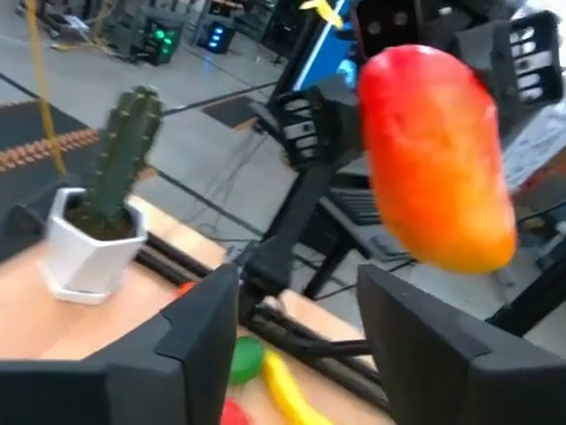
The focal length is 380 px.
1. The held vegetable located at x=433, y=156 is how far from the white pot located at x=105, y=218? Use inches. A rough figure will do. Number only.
19
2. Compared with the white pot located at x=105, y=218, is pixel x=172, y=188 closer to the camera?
No.
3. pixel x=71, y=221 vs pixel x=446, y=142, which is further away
pixel x=71, y=221
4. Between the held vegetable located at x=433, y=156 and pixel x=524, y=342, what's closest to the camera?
pixel x=524, y=342
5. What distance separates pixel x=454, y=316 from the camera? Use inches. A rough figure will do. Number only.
3
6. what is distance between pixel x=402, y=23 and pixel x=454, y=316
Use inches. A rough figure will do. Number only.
10
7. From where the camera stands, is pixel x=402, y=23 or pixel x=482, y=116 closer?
pixel x=482, y=116
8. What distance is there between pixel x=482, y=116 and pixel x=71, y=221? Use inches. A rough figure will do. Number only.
21
